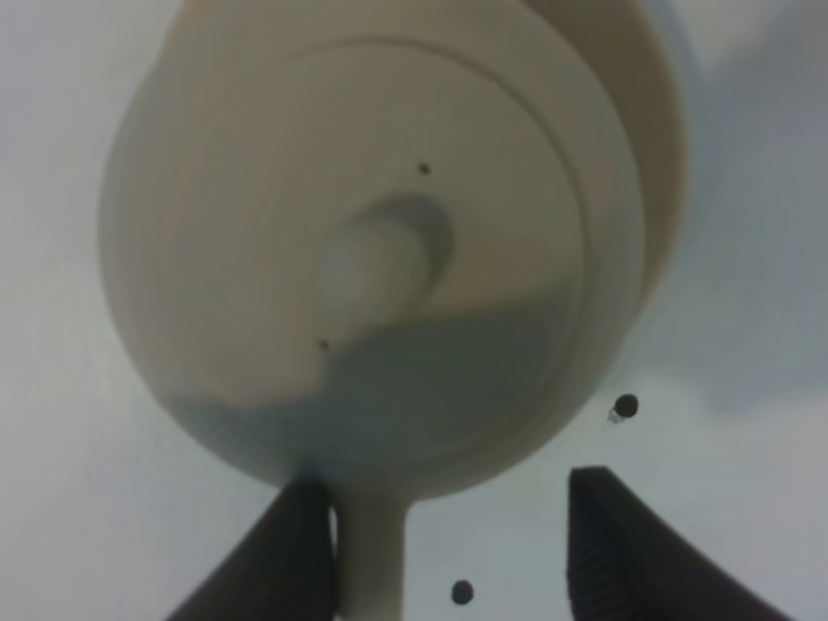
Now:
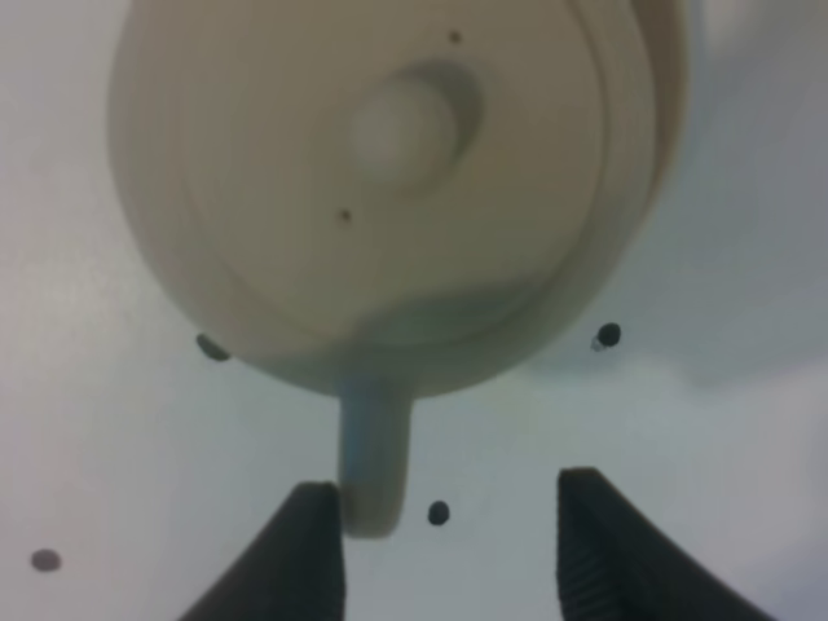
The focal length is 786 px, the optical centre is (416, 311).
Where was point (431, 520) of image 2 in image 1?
[455, 600]
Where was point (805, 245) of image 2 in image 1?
[824, 306]
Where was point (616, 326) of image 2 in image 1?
[632, 397]
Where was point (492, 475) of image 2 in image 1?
[514, 552]
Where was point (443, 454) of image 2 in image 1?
[462, 532]
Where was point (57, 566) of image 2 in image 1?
out of view
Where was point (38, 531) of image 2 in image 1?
out of view
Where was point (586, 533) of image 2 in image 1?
on the gripper
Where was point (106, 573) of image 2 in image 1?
out of view
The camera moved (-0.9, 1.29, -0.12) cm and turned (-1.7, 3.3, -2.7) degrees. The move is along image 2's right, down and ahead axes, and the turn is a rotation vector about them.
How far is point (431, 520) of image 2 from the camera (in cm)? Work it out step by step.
In image 1: (455, 600)
Lens distortion: small
Without the rotation = (455, 600) rotated by (1.7, -3.3, 2.7) degrees = (397, 574)
Parallax in y = 574 - 520 = 54 px
Pixels from centre = 574 - 311 = 263 px
Depth = (focal length * move down - pixels from centre * move ahead) / parallax = (786 * 1.29 - 263 * (-0.12)) / 54 = (1013.94 - (-31.56)) / 54 = 1045.5 / 54 = 19.4 cm
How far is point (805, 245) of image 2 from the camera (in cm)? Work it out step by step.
In image 1: (824, 306)
Lens distortion: small
Without the rotation = (824, 306) rotated by (1.7, -3.3, 2.7) degrees = (769, 301)
Parallax in y = 301 - 245 = 56 px
Pixels from centre = 301 - 311 = -10 px
Depth = (focal length * move down - pixels from centre * move ahead) / parallax = (786 * 1.29 - (-10) * (-0.12)) / 56 = (1013.94 - 1.2) / 56 = 1012.74 / 56 = 18.1 cm
